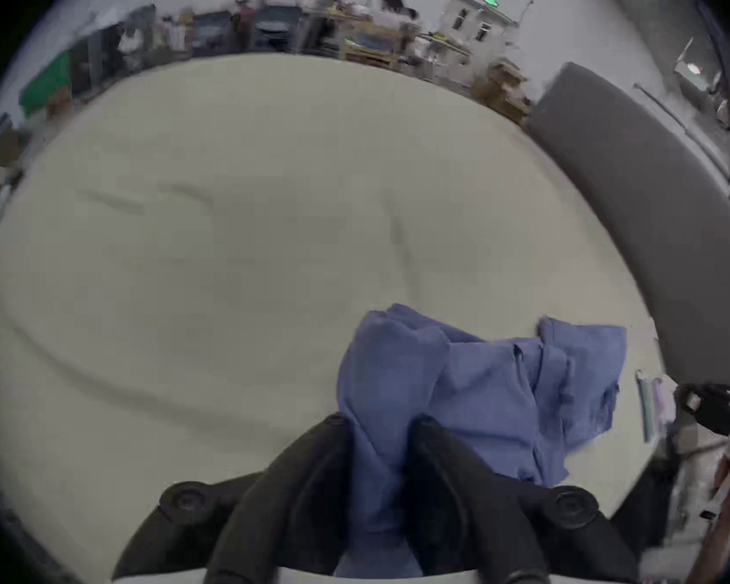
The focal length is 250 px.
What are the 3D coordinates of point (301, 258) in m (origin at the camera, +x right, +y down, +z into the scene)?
(-0.062, -0.033, 0.235)

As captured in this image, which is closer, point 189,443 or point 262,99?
point 189,443

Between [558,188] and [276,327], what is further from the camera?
[558,188]

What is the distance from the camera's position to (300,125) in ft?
1.20

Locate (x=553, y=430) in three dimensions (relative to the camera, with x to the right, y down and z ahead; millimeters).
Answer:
(204, 151, 189)

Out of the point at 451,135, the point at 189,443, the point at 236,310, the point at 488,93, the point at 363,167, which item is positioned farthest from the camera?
the point at 488,93

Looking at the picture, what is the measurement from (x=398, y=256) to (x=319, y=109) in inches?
15.45

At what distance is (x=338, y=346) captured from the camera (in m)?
0.20

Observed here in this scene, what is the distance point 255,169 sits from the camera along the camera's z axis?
286 mm

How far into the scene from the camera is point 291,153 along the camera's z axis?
1.041ft

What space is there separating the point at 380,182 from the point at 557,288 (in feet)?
1.03

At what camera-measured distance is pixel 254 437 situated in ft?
0.50

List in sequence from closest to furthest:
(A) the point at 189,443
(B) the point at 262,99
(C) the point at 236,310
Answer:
(A) the point at 189,443
(C) the point at 236,310
(B) the point at 262,99

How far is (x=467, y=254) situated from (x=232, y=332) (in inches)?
10.74

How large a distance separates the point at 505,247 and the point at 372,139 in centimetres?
28.8

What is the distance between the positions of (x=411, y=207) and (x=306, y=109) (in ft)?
1.09

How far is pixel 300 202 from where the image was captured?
0.27 metres

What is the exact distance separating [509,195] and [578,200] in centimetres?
45.7

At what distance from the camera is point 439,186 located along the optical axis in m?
0.35

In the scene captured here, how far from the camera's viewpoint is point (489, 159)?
480 mm

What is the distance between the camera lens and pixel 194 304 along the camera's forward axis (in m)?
0.19

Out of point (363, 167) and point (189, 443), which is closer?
point (189, 443)

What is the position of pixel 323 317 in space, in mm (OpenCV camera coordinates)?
(-36, 22, 211)
